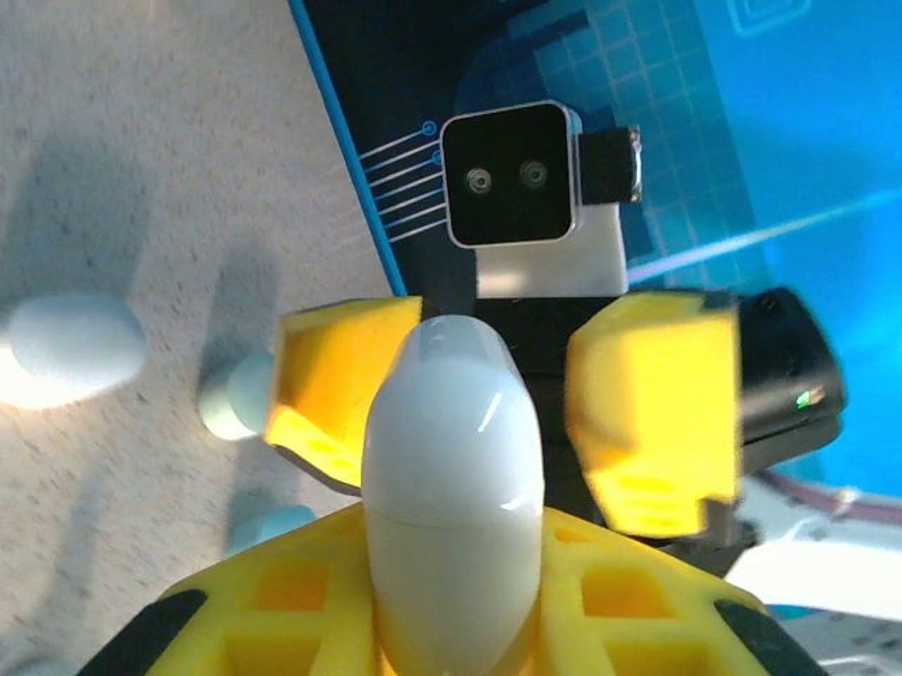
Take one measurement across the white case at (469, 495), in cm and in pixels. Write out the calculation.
Actual size ≈ 1.9 cm
Edge pixels: (362, 495), (543, 495)
Size in pixels = 543 - 362 = 181 px
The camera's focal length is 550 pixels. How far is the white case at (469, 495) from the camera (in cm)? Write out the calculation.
Depth = focal length · actual size / size in pixels = 550 · 1.9 / 181 = 5.8 cm
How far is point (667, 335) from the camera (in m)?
0.090
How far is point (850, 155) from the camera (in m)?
0.576
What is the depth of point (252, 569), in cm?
6.5
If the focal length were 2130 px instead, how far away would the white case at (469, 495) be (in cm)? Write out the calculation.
Depth = focal length · actual size / size in pixels = 2130 · 1.9 / 181 = 22.4 cm
